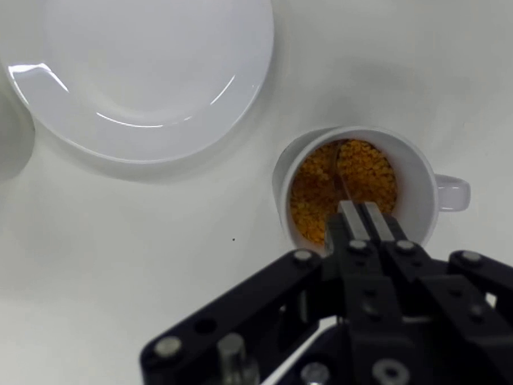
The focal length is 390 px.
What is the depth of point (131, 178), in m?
0.30
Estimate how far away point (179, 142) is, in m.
0.29
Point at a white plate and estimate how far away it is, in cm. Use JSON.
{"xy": [135, 52], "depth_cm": 28.3}
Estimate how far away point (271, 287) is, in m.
0.10
